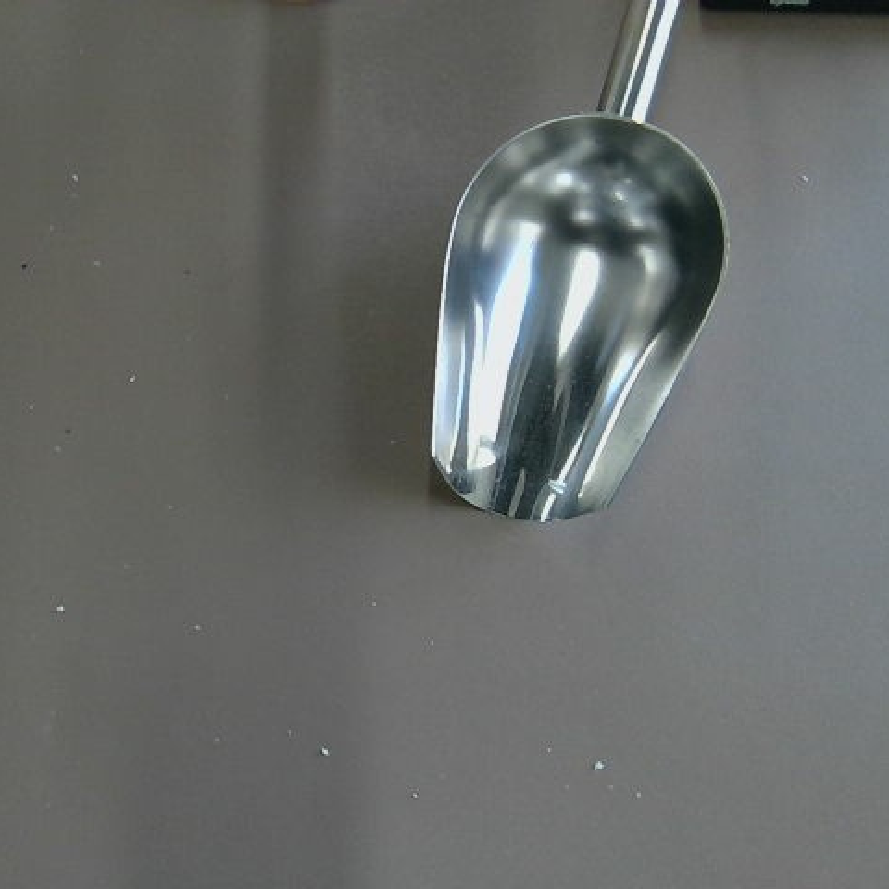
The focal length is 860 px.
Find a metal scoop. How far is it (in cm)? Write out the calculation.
Location: (576, 334)
Edges: (457, 213), (713, 299)
Span in pixels = sqrt((713 - 457)^2 + (299 - 213)^2) = 270 px
Physical span: about 9.5 cm
Depth = focal length * physical span / span in pixels = 860 * 9.5 / 270 = 30.3 cm
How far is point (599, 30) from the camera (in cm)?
35.8
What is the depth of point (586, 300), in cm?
31.8
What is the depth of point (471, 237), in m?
0.311
